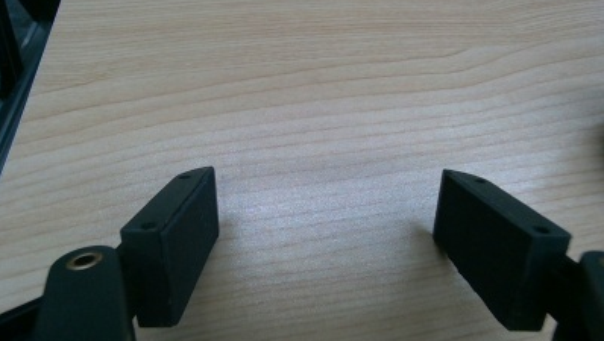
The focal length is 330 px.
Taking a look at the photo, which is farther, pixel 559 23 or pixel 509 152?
pixel 559 23

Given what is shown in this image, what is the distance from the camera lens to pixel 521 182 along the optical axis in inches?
4.68

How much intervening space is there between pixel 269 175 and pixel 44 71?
0.370ft

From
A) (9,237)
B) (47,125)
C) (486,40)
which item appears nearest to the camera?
(9,237)

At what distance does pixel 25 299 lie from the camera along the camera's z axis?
0.317 feet

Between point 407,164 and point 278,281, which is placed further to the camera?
point 407,164

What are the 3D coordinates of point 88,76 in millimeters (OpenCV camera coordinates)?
(-92, -41, 140)

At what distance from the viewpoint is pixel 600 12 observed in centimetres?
16.6

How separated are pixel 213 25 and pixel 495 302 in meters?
0.15

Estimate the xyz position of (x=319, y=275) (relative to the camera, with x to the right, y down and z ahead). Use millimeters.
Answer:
(5, 33, 102)

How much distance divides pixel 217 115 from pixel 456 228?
0.09 m

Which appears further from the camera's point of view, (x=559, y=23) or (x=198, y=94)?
(x=559, y=23)

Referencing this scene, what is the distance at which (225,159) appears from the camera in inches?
4.77

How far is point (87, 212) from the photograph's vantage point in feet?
0.36

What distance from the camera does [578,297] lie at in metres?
0.06

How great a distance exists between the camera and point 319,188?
4.59 inches

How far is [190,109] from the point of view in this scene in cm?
13.2

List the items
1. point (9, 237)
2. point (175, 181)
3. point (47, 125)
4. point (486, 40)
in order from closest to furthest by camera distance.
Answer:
point (175, 181) → point (9, 237) → point (47, 125) → point (486, 40)

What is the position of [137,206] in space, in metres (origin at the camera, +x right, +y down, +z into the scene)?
(-0.057, 0.013, 0.112)

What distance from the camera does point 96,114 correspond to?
0.13 m

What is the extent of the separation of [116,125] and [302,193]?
79mm

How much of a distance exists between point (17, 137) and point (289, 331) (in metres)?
0.13
